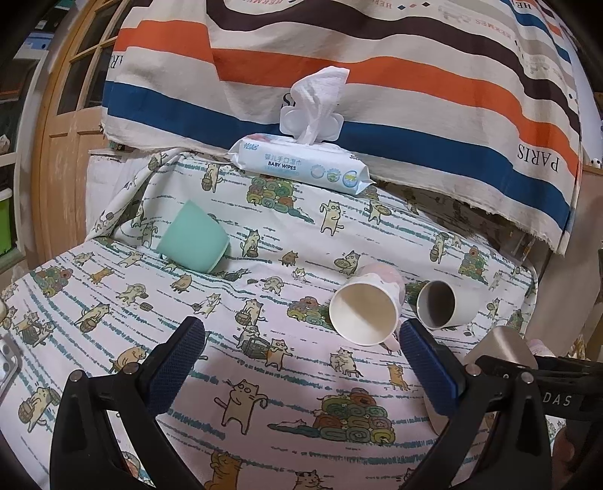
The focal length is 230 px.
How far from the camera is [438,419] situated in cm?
14.6

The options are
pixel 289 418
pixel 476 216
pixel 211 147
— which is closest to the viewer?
pixel 289 418

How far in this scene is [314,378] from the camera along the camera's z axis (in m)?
0.196

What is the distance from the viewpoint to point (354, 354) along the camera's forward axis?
241 millimetres

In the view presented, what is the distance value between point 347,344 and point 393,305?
0.074 metres

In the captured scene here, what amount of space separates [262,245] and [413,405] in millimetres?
303

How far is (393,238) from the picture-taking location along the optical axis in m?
0.345

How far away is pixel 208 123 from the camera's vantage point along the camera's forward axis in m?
0.325

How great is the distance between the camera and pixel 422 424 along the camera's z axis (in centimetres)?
15.3

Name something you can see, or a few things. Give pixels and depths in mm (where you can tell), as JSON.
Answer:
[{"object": "striped cloth", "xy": [377, 75], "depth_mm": 303}, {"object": "white cup", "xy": [441, 305], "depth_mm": 356}, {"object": "mint green cup", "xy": [194, 241], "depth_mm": 296}, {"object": "wooden door", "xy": [60, 151]}]

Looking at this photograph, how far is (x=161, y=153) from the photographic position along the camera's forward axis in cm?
30.1

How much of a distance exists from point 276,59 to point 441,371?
0.428 m

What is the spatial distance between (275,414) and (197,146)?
39.3 centimetres

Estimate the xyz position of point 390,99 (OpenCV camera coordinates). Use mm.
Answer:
(157, -266, 320)

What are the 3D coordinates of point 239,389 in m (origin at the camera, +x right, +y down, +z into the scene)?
(-0.050, 0.114, 0.163)

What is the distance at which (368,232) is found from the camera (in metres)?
0.343

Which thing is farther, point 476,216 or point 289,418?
point 476,216

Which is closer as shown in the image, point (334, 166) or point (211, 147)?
point (334, 166)
